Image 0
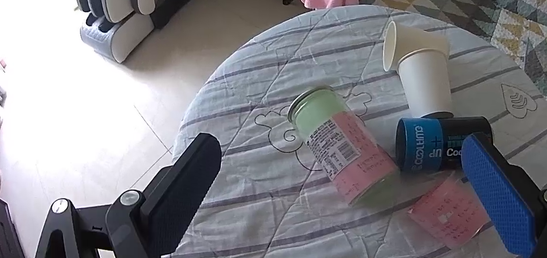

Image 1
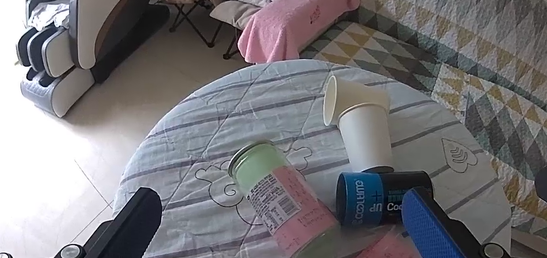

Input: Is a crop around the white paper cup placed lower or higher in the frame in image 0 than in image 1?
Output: Higher.
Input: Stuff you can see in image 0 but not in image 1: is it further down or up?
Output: Down.
